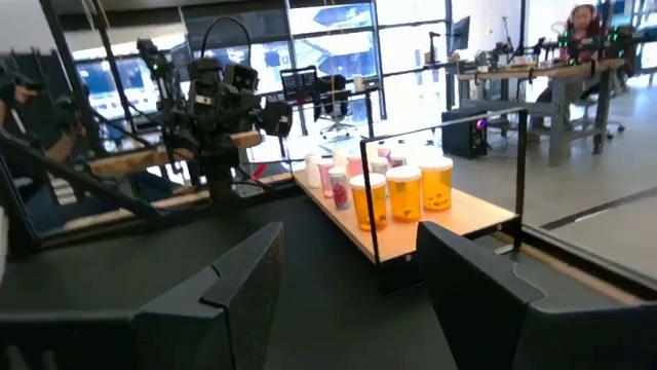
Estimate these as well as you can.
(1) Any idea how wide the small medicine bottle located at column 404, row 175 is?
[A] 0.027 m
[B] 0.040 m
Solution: B
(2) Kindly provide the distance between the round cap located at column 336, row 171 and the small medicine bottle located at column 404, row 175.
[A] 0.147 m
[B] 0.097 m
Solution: A
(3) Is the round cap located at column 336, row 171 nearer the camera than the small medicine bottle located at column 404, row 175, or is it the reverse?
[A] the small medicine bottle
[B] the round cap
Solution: A
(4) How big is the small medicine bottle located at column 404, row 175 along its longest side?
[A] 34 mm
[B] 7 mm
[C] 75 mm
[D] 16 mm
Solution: C
